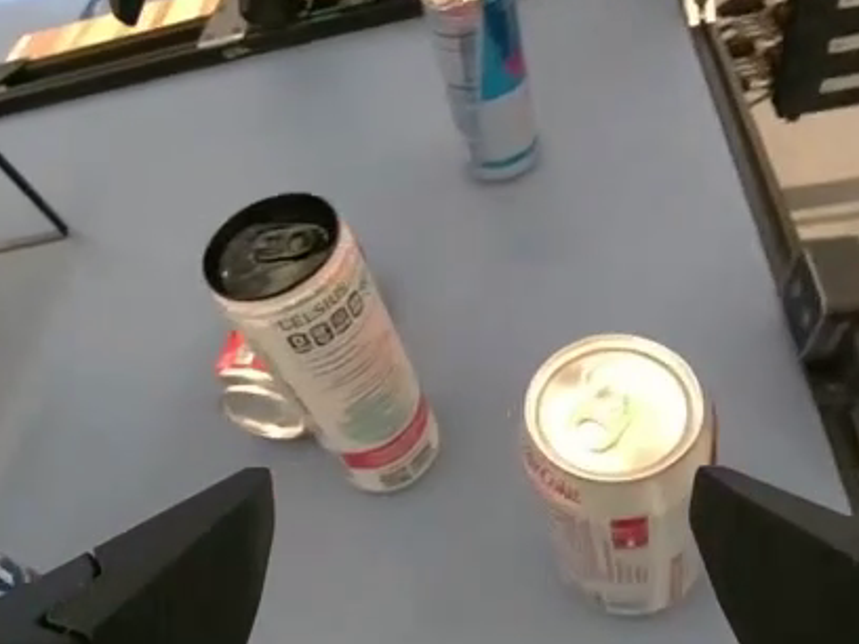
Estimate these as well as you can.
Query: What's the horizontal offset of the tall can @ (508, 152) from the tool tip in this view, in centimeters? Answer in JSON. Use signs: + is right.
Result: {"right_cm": 5}
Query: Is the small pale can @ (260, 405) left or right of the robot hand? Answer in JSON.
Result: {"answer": "left"}
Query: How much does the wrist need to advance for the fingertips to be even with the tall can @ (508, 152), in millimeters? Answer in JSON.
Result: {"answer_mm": 392}
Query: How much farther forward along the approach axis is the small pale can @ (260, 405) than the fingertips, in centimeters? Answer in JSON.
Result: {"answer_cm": 23}
